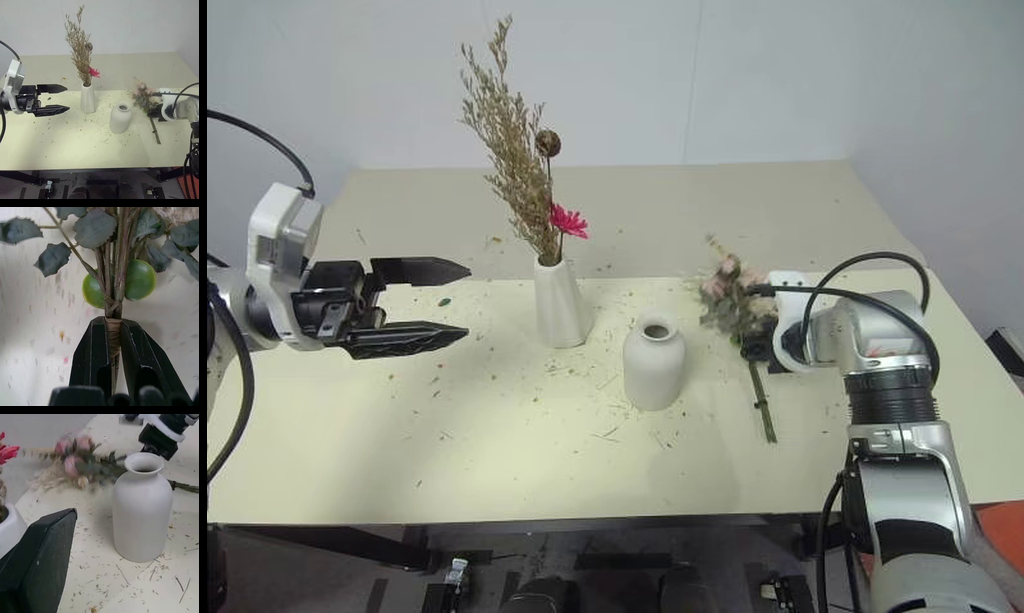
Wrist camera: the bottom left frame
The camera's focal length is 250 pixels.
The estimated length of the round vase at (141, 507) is 5.7 inches.
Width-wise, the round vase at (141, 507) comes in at 2.8 inches.
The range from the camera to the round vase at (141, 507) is 11.0 inches.
